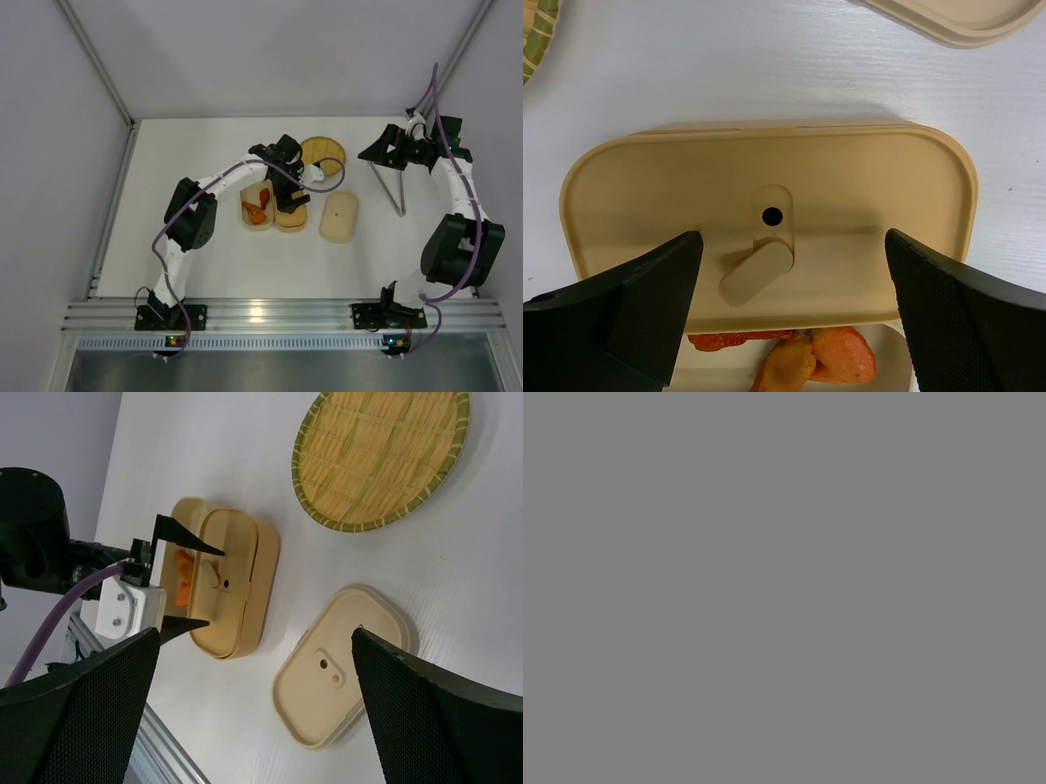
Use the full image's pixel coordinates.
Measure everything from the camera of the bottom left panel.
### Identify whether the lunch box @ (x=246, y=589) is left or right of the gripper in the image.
left

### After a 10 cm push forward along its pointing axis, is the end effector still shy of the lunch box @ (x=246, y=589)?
yep

